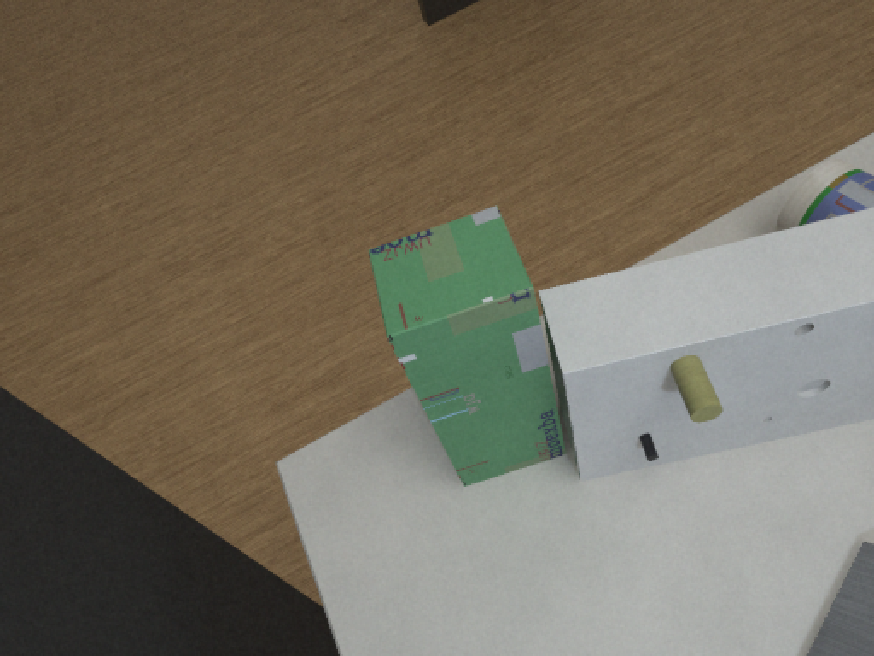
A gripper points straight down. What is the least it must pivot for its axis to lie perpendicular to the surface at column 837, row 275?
~0 deg
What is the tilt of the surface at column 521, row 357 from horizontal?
~90 deg
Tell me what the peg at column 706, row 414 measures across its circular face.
~0.014 m
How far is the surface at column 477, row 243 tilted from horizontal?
~0 deg
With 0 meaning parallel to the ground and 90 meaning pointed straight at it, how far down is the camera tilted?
~50 deg
